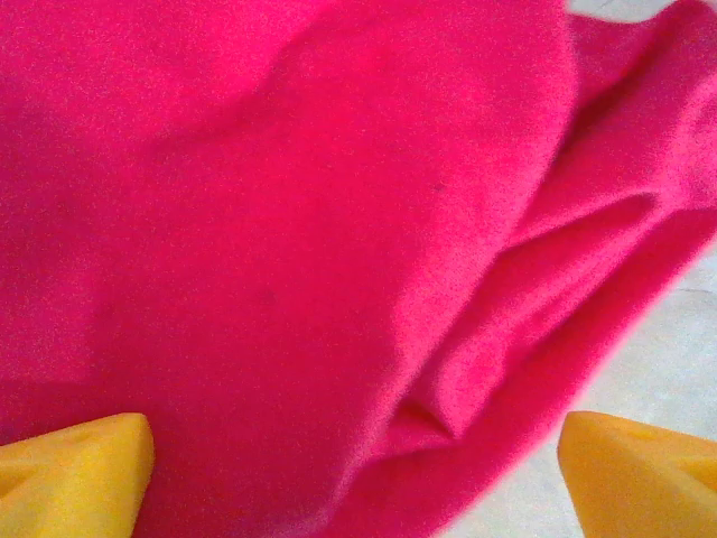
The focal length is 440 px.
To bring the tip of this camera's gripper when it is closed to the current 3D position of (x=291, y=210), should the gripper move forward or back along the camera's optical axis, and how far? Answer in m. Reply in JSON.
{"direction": "forward", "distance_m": 0.022}

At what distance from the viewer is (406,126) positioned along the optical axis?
0.12 meters

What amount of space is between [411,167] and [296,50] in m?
0.04

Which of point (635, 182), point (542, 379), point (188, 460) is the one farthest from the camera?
point (542, 379)

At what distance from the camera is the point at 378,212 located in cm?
11.3

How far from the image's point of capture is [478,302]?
137 millimetres

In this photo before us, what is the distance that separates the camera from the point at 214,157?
4.42 inches

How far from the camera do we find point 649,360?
20.0 cm

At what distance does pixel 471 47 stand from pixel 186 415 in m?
0.12

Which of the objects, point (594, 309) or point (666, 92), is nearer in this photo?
point (666, 92)

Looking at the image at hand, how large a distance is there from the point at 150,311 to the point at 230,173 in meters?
0.04

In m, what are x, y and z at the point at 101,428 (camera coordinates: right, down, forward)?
(-0.047, 0.029, 0.081)

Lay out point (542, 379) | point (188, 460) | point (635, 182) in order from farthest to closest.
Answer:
point (542, 379)
point (635, 182)
point (188, 460)

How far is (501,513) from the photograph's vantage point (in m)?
0.18

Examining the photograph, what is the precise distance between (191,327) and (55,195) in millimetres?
46

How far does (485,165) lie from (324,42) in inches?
2.15

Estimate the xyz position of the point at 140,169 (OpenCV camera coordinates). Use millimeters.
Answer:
(-53, -25, 109)

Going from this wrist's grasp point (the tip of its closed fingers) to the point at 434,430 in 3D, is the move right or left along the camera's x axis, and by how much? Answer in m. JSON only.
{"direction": "right", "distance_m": 0.028}

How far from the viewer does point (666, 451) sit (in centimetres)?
7.1

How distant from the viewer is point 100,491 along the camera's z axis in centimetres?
7.6

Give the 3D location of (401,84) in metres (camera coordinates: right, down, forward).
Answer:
(0.013, -0.050, 0.117)

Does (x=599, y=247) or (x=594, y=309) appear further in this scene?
(x=594, y=309)

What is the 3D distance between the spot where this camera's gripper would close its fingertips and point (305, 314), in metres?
0.03

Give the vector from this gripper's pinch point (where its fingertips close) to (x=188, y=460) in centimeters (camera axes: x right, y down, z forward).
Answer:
(-3.9, 0.9, 1.0)

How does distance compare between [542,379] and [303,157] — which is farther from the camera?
[542,379]

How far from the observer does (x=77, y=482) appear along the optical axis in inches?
2.75

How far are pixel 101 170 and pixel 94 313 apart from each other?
0.04m
